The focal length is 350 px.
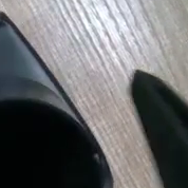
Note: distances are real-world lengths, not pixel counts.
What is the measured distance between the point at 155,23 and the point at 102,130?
0.067 meters

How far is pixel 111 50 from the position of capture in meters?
0.204

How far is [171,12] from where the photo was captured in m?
0.208

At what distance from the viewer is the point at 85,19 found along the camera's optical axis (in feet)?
0.648

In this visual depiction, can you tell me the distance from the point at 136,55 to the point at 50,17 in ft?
0.176

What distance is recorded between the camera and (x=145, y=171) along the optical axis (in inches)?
8.79

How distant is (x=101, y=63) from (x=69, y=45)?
2.1 cm

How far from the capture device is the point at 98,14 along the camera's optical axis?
0.199 metres

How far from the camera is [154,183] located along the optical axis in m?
0.227

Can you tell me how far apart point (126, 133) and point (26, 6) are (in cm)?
9.4

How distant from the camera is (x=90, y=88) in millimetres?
204

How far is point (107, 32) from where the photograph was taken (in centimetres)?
20.2

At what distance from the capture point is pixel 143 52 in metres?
0.208

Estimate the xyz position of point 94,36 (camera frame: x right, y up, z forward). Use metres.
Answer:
(-0.001, 0.032, 0.200)

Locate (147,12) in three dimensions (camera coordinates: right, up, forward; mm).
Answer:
(28, 45, 205)

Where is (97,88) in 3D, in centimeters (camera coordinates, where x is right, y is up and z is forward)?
(0.1, 0.3, 20.5)
